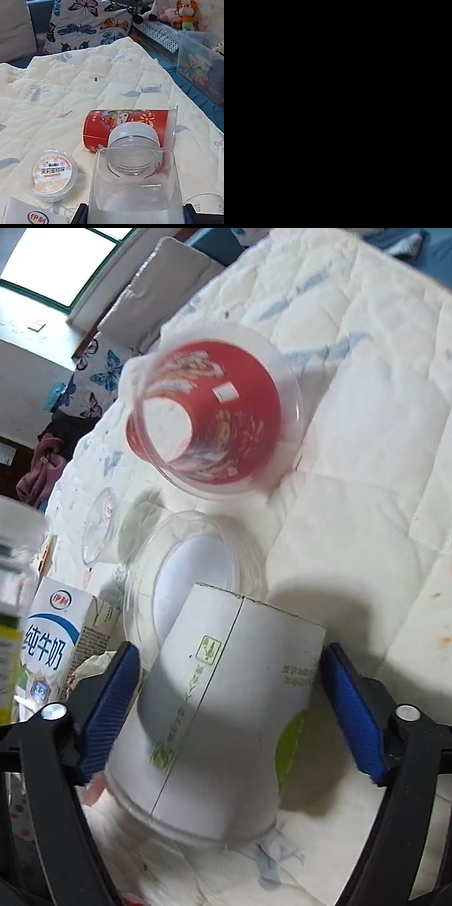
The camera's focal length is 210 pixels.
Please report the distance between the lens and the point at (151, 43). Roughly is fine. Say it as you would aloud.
One hundred forty-nine centimetres.
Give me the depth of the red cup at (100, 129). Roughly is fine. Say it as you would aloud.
Twenty-seven centimetres.
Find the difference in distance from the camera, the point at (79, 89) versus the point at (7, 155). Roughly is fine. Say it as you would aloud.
Fourteen centimetres.
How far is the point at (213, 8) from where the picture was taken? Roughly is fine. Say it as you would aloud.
One hundred seventeen centimetres.
